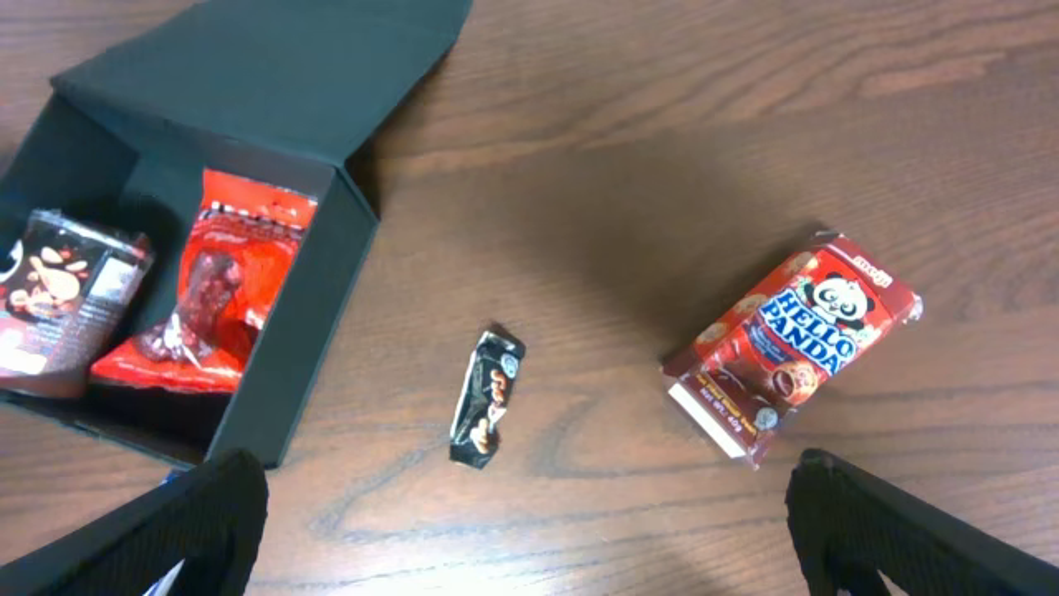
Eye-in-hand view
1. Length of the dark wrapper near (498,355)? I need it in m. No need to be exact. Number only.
0.08
